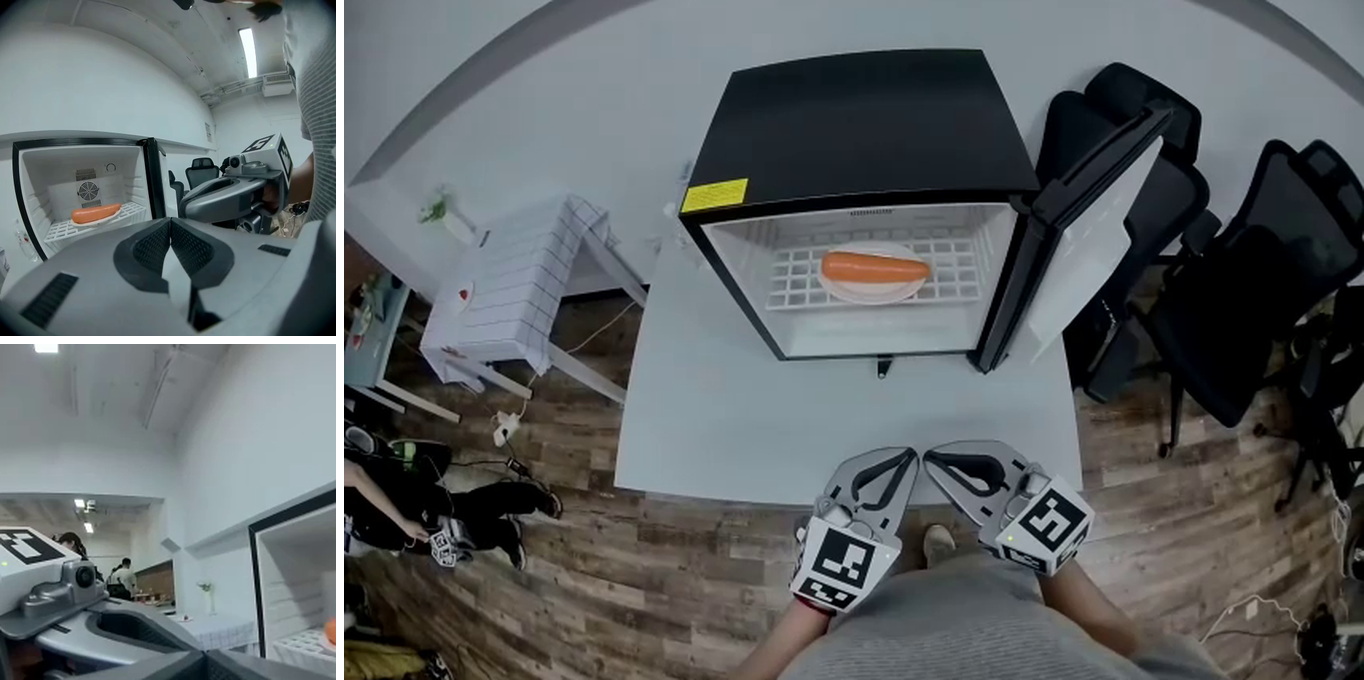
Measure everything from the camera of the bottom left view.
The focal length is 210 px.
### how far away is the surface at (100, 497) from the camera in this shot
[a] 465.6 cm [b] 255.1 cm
b

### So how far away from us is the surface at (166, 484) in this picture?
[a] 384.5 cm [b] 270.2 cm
b

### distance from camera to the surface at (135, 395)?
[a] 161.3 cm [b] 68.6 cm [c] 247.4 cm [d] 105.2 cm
c

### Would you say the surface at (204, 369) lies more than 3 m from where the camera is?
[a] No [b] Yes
a

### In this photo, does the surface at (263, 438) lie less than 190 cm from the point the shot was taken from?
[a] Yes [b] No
a

